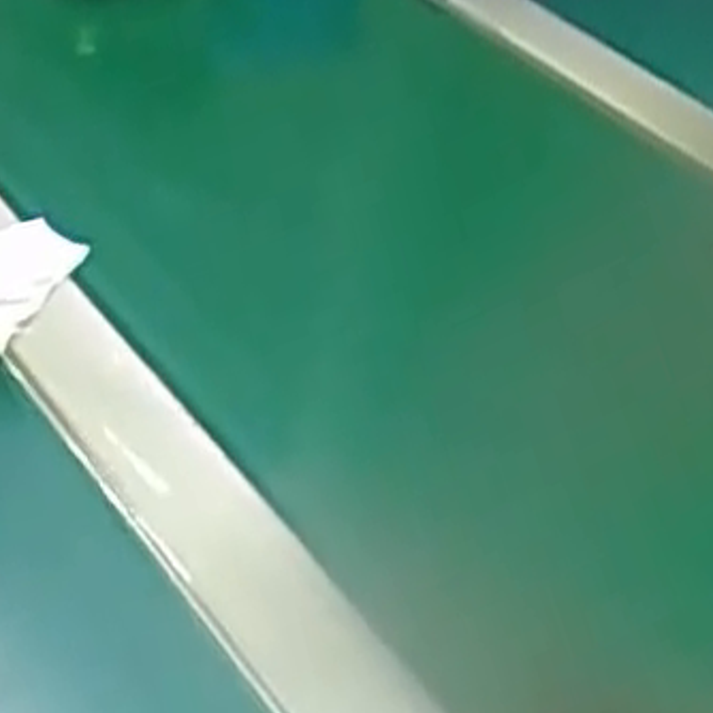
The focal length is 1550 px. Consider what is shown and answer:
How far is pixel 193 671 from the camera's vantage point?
0.422 metres

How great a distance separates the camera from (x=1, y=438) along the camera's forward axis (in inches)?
19.84

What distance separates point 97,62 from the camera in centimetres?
83.0

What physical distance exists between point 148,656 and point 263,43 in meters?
0.517

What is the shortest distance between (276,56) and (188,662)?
1.707 ft

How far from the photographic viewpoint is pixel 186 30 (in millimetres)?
853

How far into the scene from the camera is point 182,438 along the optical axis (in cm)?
53.2

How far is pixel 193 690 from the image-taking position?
0.416m

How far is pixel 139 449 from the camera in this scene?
21.32 inches

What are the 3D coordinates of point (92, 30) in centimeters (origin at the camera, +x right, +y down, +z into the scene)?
(-14.1, -17.4, 81.8)

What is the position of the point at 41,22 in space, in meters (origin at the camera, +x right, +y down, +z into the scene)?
(-0.165, -0.175, 0.803)

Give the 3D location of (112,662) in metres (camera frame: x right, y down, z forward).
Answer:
(-0.067, 0.083, 0.423)

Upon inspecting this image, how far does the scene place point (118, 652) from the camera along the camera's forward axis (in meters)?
0.426

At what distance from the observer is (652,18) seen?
899mm
